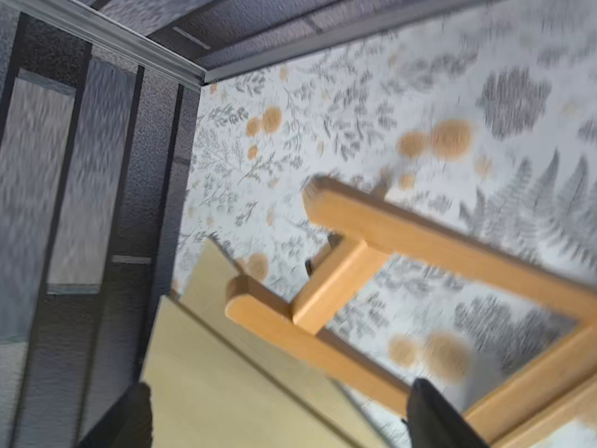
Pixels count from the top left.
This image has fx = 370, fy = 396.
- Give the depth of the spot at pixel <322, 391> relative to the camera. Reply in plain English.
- Looks like 17.2 inches.
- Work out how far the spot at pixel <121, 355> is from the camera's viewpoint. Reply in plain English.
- Roughly 26.1 inches from the viewpoint.
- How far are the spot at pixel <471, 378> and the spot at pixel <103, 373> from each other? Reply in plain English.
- approx 22.6 inches
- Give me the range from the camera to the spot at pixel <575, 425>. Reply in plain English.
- It's about 12.1 inches away.
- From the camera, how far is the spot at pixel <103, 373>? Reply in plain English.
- Somewhere near 25.2 inches.
